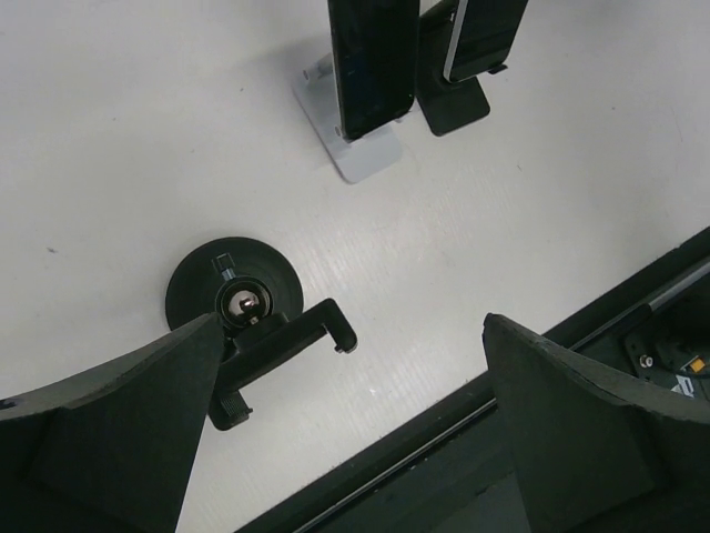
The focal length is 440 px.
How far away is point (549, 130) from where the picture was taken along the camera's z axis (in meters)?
0.476

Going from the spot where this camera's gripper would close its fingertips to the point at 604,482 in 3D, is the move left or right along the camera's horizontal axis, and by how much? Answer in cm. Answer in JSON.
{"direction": "right", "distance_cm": 4.6}

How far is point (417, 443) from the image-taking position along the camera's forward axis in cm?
41.6

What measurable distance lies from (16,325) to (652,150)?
671mm

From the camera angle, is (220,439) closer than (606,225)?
Yes

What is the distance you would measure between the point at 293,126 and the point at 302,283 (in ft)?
0.473

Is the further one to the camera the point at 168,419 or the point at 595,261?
the point at 595,261

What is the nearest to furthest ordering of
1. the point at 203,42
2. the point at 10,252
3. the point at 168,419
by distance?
the point at 168,419, the point at 10,252, the point at 203,42

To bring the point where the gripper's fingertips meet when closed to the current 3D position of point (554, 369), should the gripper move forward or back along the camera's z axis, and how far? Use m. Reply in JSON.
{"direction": "back", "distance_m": 0.052}

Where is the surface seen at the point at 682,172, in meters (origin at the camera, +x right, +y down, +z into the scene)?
(0.400, -0.124, 0.529)

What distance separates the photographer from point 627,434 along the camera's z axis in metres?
0.071

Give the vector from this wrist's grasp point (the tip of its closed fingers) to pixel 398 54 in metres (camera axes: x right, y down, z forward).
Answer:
(0.032, -0.181, 0.174)

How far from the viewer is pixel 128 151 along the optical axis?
1.172 ft

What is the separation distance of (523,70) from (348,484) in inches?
18.15

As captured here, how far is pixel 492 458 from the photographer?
0.430 metres

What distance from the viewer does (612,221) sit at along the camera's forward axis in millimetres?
494

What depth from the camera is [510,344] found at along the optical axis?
12.5 cm

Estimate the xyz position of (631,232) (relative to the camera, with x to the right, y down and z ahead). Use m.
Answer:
(0.318, -0.047, 0.501)

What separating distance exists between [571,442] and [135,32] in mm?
431

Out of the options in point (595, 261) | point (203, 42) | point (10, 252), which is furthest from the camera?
point (595, 261)

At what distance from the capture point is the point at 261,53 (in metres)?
0.392

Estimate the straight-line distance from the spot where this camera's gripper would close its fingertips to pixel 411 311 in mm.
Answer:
275

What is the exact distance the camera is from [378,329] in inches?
16.08

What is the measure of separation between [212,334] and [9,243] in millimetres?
293

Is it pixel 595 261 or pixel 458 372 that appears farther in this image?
pixel 595 261

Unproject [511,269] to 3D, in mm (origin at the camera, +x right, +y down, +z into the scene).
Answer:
(161, -4, 452)

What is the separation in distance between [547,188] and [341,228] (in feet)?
0.777
